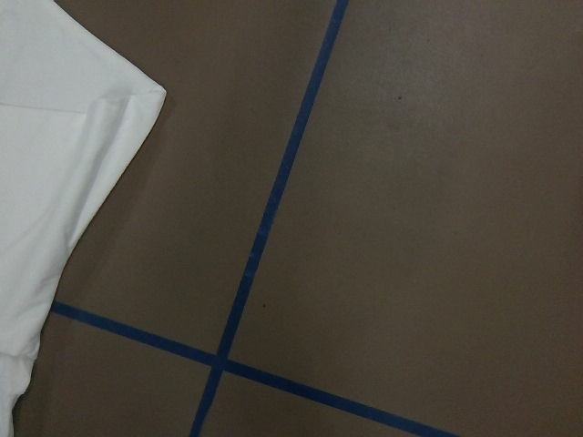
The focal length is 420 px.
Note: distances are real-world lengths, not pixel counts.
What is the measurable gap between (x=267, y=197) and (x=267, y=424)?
0.190 meters

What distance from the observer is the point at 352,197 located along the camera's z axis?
0.364 metres

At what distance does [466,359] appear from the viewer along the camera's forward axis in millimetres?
348

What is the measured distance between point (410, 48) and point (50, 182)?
341mm

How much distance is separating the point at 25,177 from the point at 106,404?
212mm

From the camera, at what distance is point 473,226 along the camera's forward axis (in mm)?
358

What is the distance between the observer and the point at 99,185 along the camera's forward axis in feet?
1.188

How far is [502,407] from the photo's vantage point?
0.343 metres

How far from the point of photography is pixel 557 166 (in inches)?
14.17

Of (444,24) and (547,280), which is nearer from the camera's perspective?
(547,280)

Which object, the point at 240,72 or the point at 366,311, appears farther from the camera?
the point at 240,72

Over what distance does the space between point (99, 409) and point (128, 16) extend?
349 millimetres

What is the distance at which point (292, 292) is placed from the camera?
0.358 metres

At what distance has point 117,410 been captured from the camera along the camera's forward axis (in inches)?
13.91

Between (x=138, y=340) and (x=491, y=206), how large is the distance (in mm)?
322

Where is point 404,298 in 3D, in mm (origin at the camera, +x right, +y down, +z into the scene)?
(94, 68, 354)

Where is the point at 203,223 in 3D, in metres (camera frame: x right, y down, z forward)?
(-0.078, 0.006, 0.367)

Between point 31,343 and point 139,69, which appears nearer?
point 31,343

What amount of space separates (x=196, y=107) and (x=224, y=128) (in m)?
0.032

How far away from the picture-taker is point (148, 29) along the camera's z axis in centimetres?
38.6

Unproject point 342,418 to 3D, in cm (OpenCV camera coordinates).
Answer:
(4.1, 16.6, 34.7)
